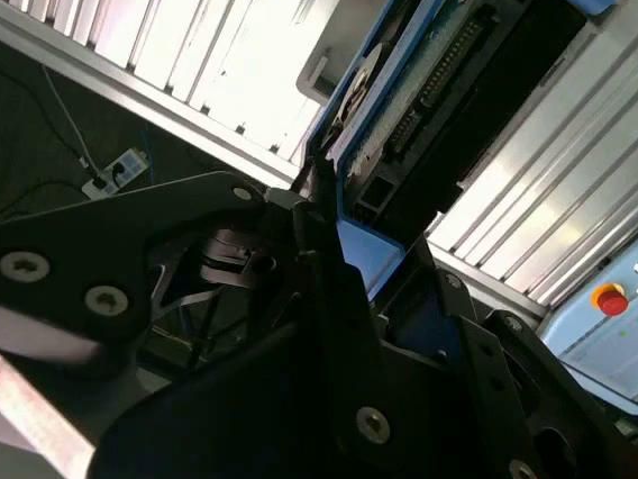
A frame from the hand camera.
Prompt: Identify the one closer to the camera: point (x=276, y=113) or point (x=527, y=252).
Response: point (x=276, y=113)

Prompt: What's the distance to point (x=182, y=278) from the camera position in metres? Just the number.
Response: 0.102

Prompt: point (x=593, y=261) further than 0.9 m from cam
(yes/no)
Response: No

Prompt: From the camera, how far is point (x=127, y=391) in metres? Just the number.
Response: 0.066

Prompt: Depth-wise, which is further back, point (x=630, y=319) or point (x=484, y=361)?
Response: point (x=630, y=319)

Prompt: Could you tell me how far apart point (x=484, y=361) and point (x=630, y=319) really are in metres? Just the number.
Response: 0.568

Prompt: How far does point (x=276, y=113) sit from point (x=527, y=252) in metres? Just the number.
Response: 0.333

